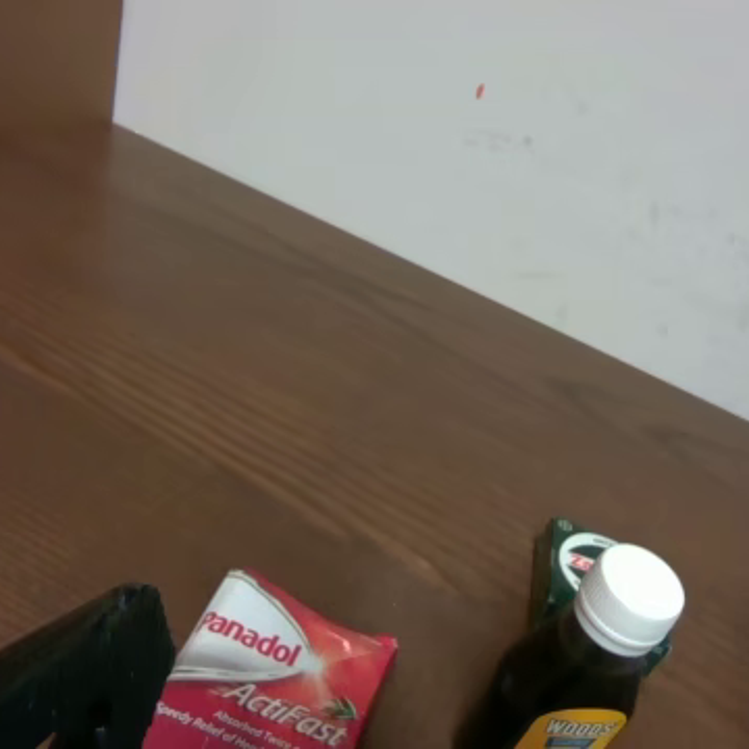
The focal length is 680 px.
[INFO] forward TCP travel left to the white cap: 0.08 m
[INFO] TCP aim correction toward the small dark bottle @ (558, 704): right by 0.03 m, down by 0.12 m
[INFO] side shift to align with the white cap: right by 0.05 m
